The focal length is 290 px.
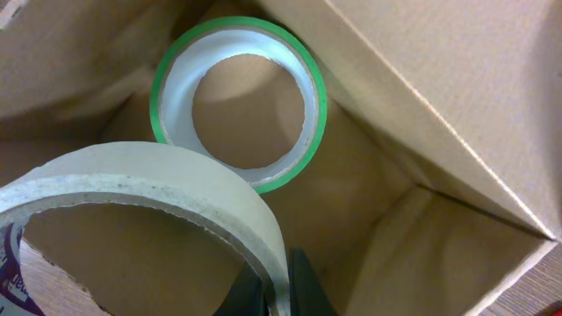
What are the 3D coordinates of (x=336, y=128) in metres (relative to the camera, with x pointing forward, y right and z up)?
(0.196, 0.040, 0.020)

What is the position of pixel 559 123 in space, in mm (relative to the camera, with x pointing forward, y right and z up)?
(106, 105, 13)

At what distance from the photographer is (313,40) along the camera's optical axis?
137 mm

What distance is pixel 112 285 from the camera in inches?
4.99

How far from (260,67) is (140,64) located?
0.244 ft

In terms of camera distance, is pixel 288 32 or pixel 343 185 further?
pixel 343 185

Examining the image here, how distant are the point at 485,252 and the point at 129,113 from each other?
21.5cm

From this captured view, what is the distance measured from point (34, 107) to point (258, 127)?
0.390ft

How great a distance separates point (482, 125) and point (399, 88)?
0.033 m

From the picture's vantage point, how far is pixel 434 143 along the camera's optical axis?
12.3 cm

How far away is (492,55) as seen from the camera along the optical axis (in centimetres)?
10.2

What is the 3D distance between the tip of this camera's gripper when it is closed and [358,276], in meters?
0.102

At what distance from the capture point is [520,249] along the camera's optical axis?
10.9 centimetres

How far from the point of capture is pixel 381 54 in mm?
101

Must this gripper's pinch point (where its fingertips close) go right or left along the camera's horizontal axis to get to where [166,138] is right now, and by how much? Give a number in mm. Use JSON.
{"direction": "left", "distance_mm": 57}

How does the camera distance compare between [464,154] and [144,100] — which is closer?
[464,154]

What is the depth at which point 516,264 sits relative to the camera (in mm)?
107

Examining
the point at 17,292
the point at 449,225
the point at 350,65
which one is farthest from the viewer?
the point at 449,225

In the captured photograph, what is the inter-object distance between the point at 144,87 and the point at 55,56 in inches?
2.85

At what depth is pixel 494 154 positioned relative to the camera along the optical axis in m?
0.104

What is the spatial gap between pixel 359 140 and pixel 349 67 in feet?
0.257

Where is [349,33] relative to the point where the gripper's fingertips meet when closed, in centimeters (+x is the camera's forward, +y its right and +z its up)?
(1.0, 2.7, 8.0)

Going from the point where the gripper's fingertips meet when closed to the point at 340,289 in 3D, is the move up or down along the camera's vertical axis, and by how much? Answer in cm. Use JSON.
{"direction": "down", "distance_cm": 4.9}

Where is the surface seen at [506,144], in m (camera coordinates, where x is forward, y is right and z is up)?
(0.104, 0.084, 0.005)

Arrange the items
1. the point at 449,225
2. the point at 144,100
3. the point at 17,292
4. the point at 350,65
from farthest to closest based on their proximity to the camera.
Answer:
the point at 144,100 > the point at 449,225 > the point at 350,65 > the point at 17,292

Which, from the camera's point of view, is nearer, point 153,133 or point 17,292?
point 17,292

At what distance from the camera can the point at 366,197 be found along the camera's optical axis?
0.202 m
